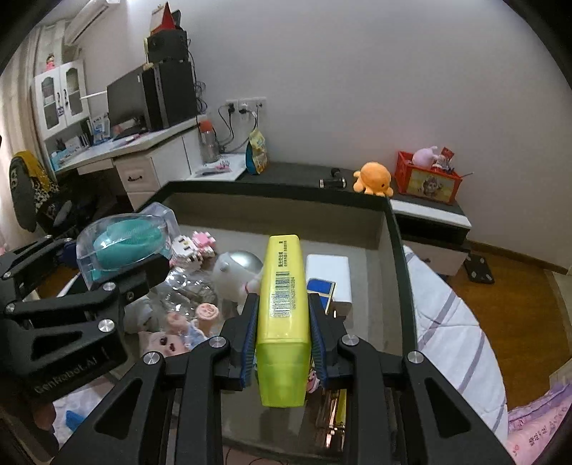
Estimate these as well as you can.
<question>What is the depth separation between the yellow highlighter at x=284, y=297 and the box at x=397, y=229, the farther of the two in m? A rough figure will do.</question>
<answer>Roughly 0.07 m.</answer>
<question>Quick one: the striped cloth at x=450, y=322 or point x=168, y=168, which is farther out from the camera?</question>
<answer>Point x=168, y=168.</answer>
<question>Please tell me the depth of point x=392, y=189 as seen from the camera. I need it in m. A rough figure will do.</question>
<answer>Roughly 0.95 m.</answer>
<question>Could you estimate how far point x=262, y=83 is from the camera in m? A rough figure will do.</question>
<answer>Roughly 0.93 m.</answer>
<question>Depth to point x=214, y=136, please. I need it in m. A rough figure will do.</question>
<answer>Roughly 1.12 m.</answer>
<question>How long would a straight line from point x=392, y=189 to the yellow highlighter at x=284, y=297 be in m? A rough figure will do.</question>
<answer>Roughly 1.04 m.</answer>
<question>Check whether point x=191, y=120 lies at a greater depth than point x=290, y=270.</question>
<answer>Yes.</answer>
